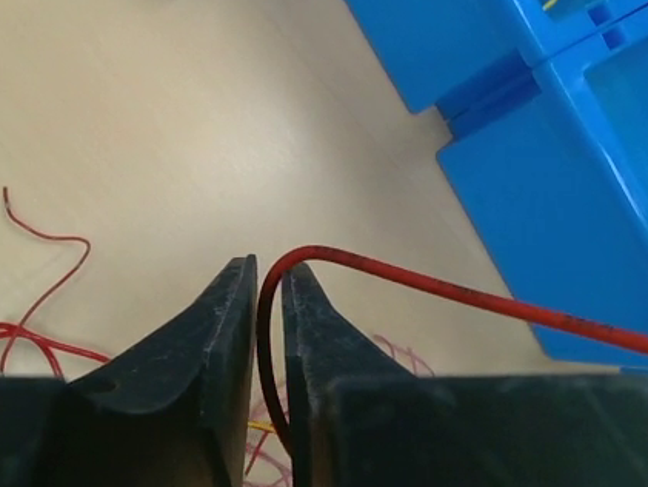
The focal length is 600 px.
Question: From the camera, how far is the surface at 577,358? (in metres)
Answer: roughly 0.318 metres

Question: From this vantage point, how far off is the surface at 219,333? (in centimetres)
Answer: roughly 9.7 centimetres

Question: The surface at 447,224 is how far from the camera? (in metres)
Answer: roughly 0.325 metres

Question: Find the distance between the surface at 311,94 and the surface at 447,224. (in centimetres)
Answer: roughly 9.9 centimetres

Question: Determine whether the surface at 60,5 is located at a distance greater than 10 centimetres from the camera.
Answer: yes

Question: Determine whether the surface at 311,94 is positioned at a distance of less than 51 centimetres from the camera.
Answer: yes

